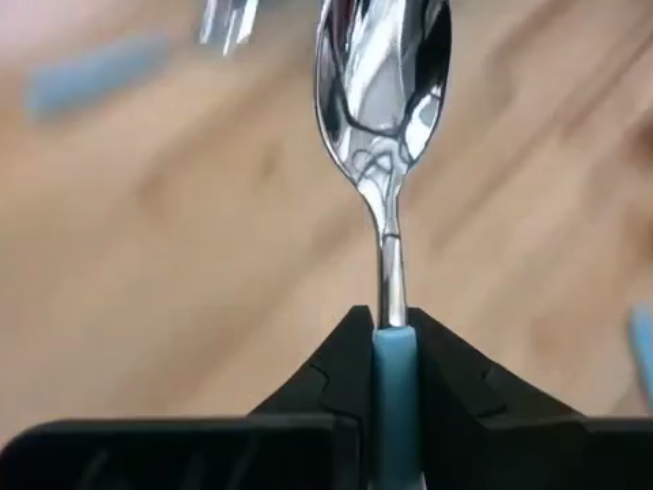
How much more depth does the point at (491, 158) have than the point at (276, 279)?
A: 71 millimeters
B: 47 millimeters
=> B
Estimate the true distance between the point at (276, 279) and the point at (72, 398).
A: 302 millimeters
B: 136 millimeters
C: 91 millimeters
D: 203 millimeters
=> B
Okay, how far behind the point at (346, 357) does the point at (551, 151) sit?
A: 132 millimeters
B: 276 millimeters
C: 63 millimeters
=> B
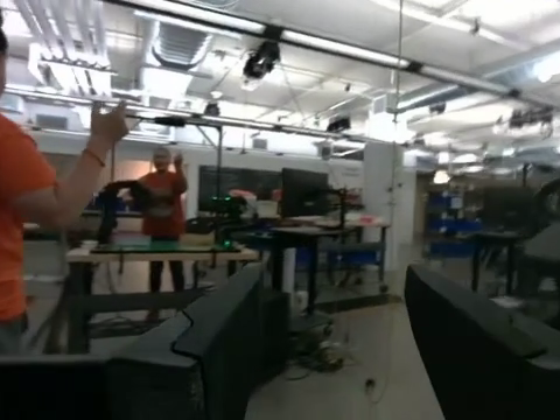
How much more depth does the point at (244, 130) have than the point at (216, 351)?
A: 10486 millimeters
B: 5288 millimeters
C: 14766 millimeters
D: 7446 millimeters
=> B
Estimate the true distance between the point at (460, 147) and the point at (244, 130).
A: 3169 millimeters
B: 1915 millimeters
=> A
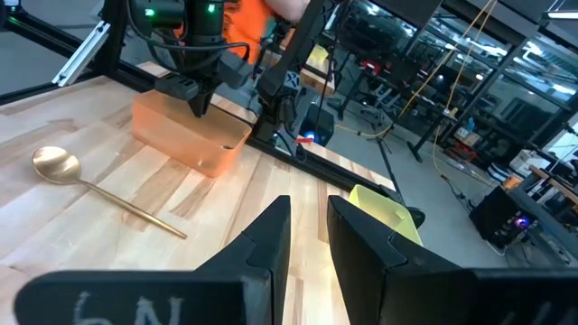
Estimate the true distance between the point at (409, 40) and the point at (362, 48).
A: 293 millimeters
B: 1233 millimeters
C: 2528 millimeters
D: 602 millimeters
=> D
